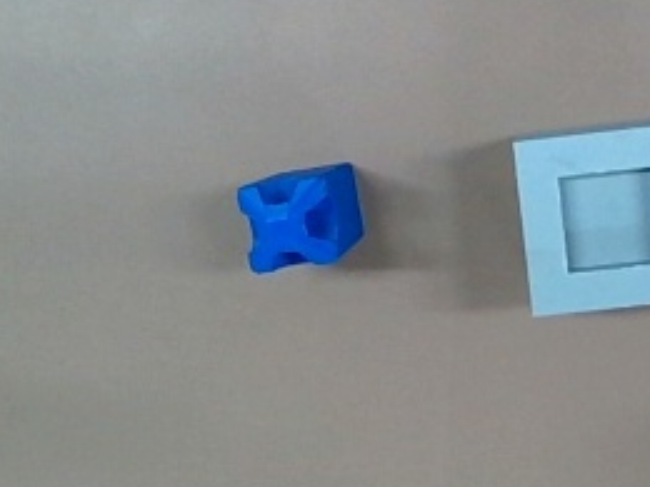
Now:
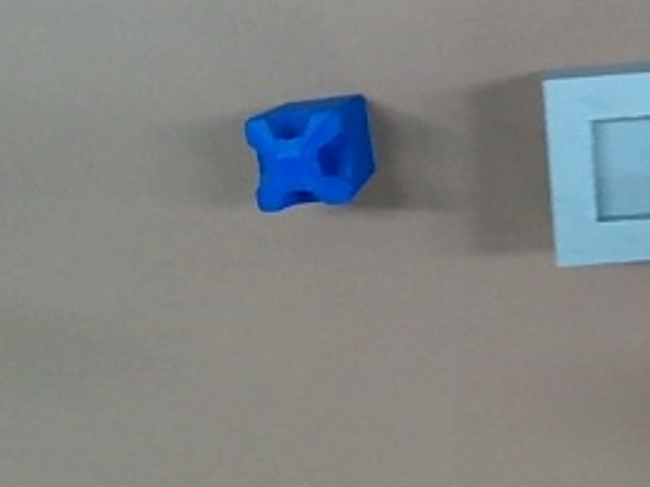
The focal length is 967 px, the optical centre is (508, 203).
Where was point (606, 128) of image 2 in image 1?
[573, 184]
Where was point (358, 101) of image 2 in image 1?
[346, 168]
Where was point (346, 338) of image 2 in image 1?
[340, 393]
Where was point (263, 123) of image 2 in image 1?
[254, 190]
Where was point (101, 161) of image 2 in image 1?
[108, 232]
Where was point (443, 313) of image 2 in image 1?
[432, 366]
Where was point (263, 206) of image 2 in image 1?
[256, 268]
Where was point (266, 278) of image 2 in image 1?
[263, 338]
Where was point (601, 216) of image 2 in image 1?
[572, 267]
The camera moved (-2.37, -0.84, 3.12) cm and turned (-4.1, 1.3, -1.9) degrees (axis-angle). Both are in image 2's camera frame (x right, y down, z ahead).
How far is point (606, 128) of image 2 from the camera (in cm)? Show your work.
Same point in image 1: (573, 184)
Lens distortion: small
Without the rotation = (573, 184) rotated by (4.1, -1.3, 1.9) degrees = (553, 116)
Disparity in x = 553 - 606 = -53 px
Pixels from centre = 553 - 508 = 45 px
Depth = (focal length · move right - pixels from centre · move ahead) / disparity = (967 · (-2.37) - 45 · 3.12) / (-53) = (-2291.79 - 140.4) / (-53) = -2432.19 / (-53) = 45.9 cm
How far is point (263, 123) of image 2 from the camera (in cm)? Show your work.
Same point in image 1: (254, 190)
Lens distortion: small
Without the rotation = (254, 190) rotated by (4.1, -1.3, 1.9) degrees = (231, 111)
Disparity in x = 231 - 263 = -32 px
Pixels from centre = 231 - 508 = -277 px
Depth = (focal length · move right - pixels from centre · move ahead) / disparity = (967 · (-2.37) - (-277) · 3.12) / (-32) = (-2291.79 - (-864.24)) / (-32) = -1427.55 / (-32) = 44.6 cm
